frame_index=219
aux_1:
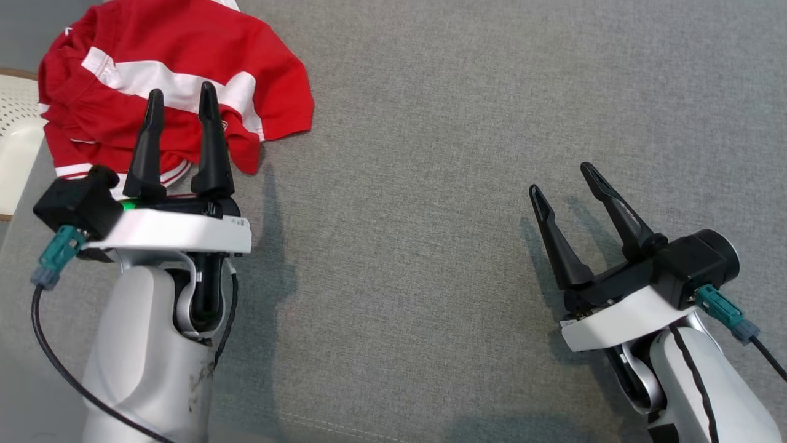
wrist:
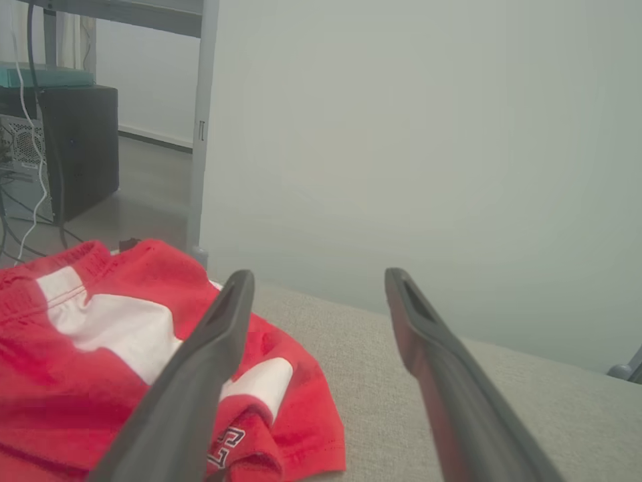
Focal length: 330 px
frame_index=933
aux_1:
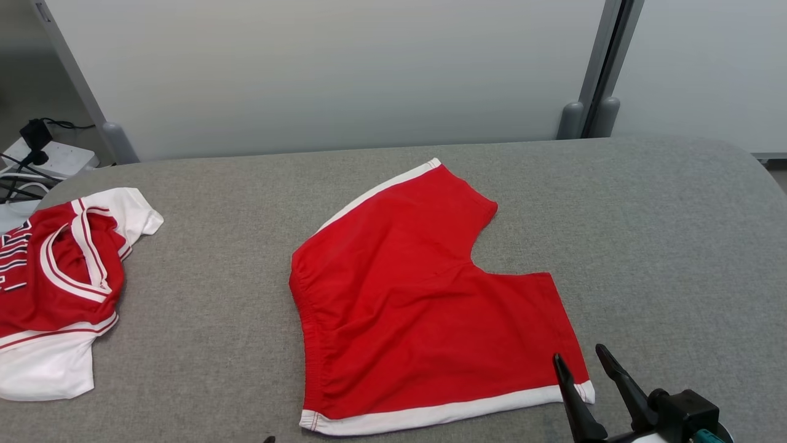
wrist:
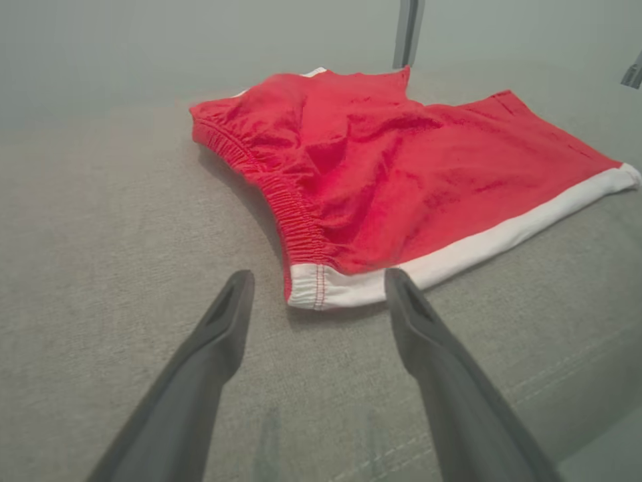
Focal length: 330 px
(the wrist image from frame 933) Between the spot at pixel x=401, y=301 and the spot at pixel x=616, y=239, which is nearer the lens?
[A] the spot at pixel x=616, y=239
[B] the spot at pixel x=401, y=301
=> B
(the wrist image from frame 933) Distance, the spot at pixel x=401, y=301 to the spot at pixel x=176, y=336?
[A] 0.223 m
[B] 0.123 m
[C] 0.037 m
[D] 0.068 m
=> B
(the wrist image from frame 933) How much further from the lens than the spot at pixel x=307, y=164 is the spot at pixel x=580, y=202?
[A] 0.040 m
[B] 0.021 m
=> A
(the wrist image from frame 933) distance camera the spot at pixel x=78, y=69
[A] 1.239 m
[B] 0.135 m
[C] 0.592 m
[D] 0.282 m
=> C
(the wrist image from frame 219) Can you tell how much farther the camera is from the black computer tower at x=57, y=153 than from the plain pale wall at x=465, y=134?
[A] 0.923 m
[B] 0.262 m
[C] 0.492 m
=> C
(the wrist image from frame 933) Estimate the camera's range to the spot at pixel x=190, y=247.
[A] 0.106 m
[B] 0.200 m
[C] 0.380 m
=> B
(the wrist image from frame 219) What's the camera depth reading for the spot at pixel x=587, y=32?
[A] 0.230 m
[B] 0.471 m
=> B
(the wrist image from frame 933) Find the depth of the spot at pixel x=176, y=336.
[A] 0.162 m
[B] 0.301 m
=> A
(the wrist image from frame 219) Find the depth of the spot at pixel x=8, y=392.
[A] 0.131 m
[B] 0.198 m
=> A
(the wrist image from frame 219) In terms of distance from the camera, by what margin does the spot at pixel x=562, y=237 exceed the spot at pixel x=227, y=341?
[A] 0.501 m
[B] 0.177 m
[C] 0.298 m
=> A
